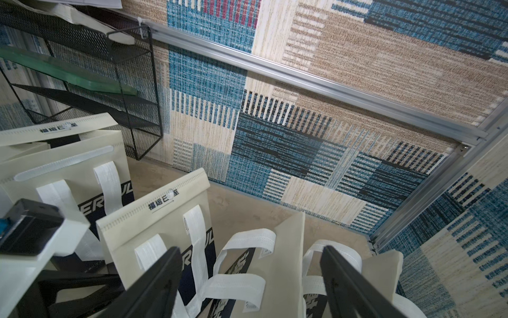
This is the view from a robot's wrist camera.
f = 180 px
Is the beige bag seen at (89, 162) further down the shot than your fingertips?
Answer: No.
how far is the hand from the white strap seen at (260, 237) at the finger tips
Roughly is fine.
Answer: 0.14 meters.
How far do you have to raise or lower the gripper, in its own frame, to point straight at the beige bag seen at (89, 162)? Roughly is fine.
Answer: Down 0.03 meters.
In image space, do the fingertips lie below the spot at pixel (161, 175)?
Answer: Yes.
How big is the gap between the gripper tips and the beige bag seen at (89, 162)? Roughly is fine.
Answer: 0.27 meters.
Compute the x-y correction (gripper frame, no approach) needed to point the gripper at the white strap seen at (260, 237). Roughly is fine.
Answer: Right 0.01 meters, then down 0.10 meters.
